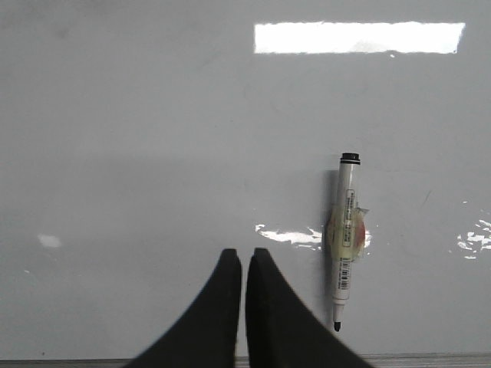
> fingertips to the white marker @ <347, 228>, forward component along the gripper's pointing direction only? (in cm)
16.0
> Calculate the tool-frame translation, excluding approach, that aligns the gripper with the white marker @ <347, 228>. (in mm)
right: 81, down: 74
